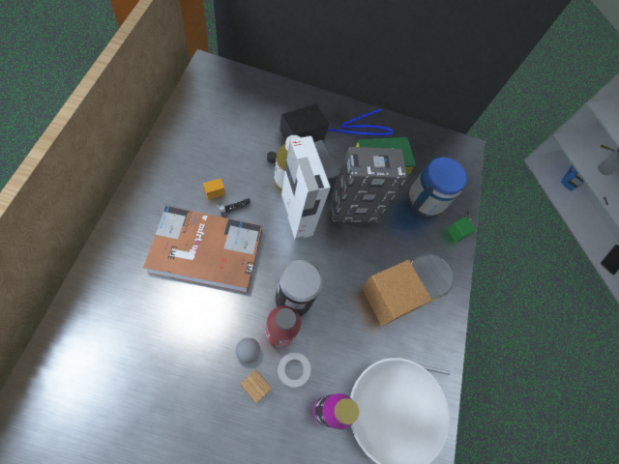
Q1. The block located at x=214, y=188 vs point x=379, y=424: how much deeper into the scene is the first? (in mm) No need to be exact.
A1. Approx. 105 millimeters.

Q2. Give the 3D distance separating point x=379, y=424 and point x=287, y=217. (in mm) No need to be exact.
A2. Approx. 397 millimeters.

Q3. For this image, is the camera closer to the can located at x=434, y=275 or not, when compared with point x=386, y=120?
A3. Yes.

Q4. Depth to the cube located at x=461, y=229, please. (in mm) No need to be exact.
A4. Approx. 778 millimeters.

Q5. What's the distance from my viewpoint to point x=383, y=390? (in mm) No need to be exact.
A5. Approx. 663 millimeters.

Q6. Distance of point x=602, y=228 from camera < 700 millimeters?
A6. No.

Q7. Roughly how far is the block located at x=214, y=188 from the can located at x=434, y=275 in the actual scene? (in mm) No need to be exact.
A7. Approx. 439 millimeters.

